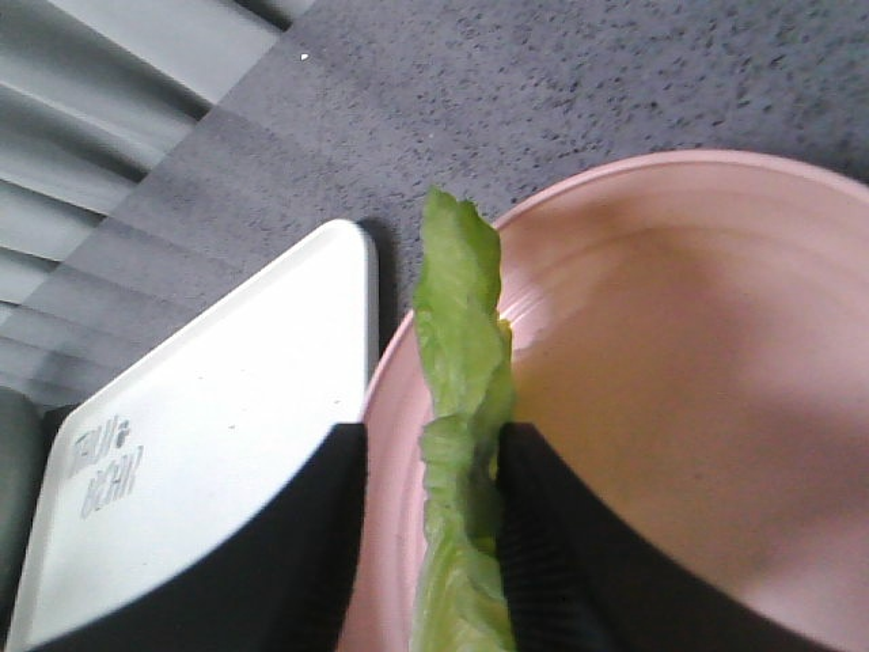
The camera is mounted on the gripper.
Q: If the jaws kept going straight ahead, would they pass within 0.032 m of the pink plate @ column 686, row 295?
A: nope
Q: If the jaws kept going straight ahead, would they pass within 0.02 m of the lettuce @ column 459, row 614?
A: nope
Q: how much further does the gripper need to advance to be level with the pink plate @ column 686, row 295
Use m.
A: 0.073
